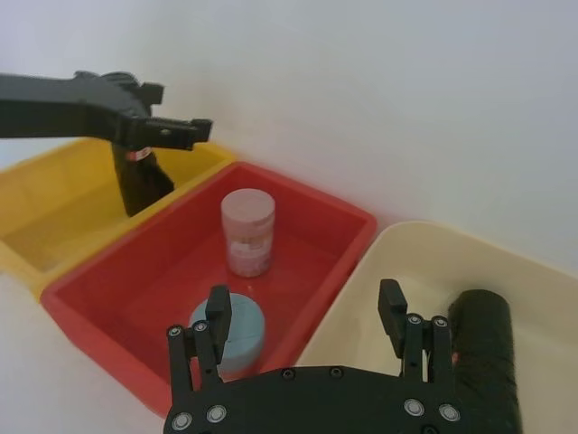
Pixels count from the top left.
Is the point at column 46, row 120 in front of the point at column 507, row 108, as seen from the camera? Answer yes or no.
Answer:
Yes.
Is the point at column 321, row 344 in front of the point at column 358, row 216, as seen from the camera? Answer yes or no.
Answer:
Yes.
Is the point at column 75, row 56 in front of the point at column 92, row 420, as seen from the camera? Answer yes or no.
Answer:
No.
